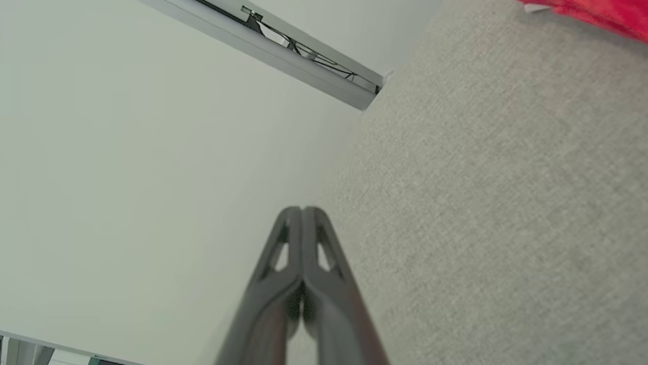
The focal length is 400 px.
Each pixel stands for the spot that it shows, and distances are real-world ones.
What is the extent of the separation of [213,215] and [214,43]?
1.163ft

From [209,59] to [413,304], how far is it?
57.3 centimetres

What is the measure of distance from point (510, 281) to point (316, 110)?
1.927 feet

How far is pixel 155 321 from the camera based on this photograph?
102.5 cm

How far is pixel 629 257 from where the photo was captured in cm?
13.2

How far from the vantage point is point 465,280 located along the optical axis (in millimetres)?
188

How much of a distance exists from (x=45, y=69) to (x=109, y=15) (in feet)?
0.502

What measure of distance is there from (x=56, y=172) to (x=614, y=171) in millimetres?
873

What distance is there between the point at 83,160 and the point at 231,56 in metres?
0.360

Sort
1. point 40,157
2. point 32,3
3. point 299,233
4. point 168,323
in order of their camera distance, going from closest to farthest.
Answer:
1. point 299,233
2. point 32,3
3. point 40,157
4. point 168,323

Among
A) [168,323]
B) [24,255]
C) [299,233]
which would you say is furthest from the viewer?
[168,323]

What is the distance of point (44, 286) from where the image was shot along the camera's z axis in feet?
3.043

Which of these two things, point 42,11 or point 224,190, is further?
point 224,190

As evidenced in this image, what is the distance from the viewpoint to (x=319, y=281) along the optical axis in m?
0.075

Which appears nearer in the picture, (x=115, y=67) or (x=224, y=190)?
(x=115, y=67)

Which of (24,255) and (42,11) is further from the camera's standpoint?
(24,255)

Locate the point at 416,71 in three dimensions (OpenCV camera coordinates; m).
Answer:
(0.075, -0.091, 0.336)

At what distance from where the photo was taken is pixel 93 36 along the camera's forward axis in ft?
2.050

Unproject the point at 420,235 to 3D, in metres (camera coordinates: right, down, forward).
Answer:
(0.054, 0.030, 0.231)

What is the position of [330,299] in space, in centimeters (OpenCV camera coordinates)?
(0.1, 2.1, 7.1)

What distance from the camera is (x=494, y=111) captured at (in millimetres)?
217

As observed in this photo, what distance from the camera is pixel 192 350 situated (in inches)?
43.47

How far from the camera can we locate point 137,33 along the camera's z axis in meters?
0.627
